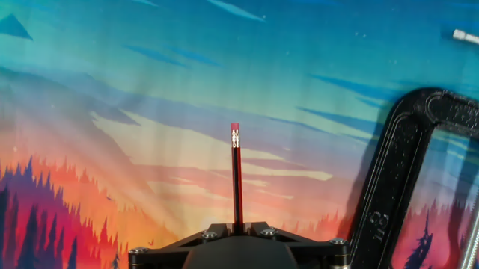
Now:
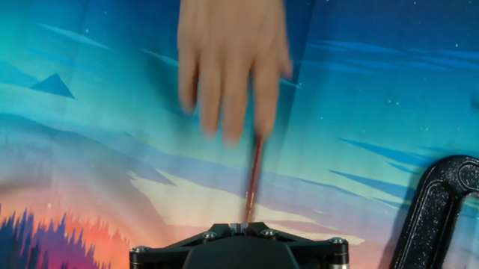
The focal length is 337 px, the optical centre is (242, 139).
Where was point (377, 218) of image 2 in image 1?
[345, 154]
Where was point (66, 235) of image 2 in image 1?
[34, 178]
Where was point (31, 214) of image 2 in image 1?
out of view
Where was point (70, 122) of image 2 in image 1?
[30, 63]
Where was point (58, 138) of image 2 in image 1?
[19, 80]
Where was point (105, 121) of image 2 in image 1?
[65, 62]
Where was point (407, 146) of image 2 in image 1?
[375, 80]
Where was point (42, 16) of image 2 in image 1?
out of view
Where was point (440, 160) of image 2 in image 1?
[408, 93]
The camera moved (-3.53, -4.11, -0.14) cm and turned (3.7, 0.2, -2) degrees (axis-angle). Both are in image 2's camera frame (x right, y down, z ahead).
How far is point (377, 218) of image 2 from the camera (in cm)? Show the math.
In image 1: (345, 154)
Lens distortion: small
With the camera's turn undone = (345, 154) rotated by (-3.7, -0.2, 2) degrees = (343, 179)
Parallax in y = 179 - 218 = -39 px
Pixels from centre = 179 - 139 = 40 px
Depth = (focal length * move down - pixels from centre * move ahead) / parallax = (337 * (-4.11) - 40 * (-0.14)) / (-39) = (-1385.07 - (-5.6)) / (-39) = -1379.47 / (-39) = 35.4 cm
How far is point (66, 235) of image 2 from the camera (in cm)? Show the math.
In image 1: (34, 178)
Lens distortion: small
With the camera's turn undone = (34, 178) rotated by (-3.7, -0.2, 2) degrees = (29, 193)
Parallax in y = 193 - 235 = -42 px
Pixels from centre = 193 - 139 = 54 px
Depth = (focal length * move down - pixels from centre * move ahead) / parallax = (337 * (-4.11) - 54 * (-0.14)) / (-42) = (-1385.07 - (-7.56)) / (-42) = -1377.51 / (-42) = 32.8 cm
